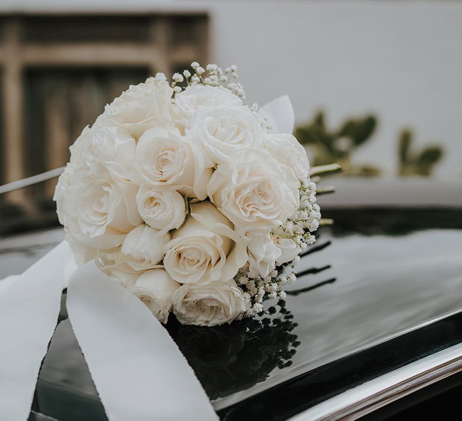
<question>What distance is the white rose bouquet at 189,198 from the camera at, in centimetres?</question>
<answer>approx. 85.4 cm</answer>
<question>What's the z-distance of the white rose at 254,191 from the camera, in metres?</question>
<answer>approx. 0.817 m</answer>
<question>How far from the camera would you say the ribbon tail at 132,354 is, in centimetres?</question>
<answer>approx. 76.8 cm</answer>
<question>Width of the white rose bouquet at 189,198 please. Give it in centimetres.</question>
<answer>approx. 23.1 cm</answer>
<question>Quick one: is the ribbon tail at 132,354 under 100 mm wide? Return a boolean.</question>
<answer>true</answer>
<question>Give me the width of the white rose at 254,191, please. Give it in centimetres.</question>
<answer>approx. 8.1 cm</answer>
